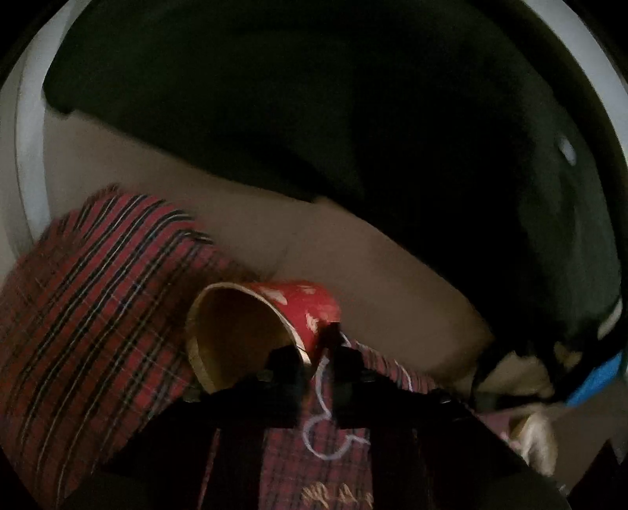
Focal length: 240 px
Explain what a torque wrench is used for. A torque wrench is used to tighten a nut or bolt to a specific torque.
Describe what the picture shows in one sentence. A dim wrist-camera view shows dark gripper fingers at a red cup lying on its side, with red plaid fabric around it and a large dark fabric item above on a brownish surface.
Work out how far the red paper cup at (x=271, y=326) is from the camera's viewpoint. (in centimeters) 14.9 centimeters.
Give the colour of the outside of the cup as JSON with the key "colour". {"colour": "red"}
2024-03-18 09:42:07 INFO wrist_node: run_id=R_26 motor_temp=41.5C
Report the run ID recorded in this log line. R_26
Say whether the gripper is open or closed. Partly open
